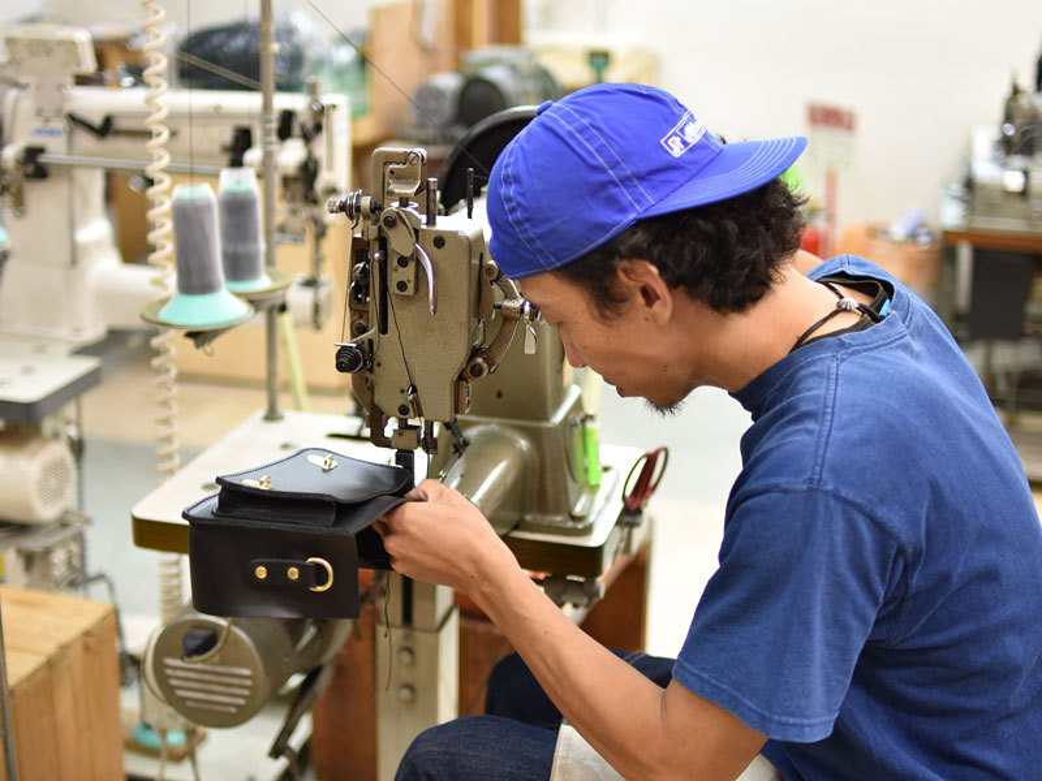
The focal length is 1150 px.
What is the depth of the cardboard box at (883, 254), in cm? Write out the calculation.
Edge pixels: (840, 232), (937, 284)
Actual span ≈ 39.6 cm
Span in the image = √((937 - 840)² + (284 - 232)²) = 110 px
Depth = focal length · actual span / span in the image = 1150 · 39.6 / 110 = 414.0 cm
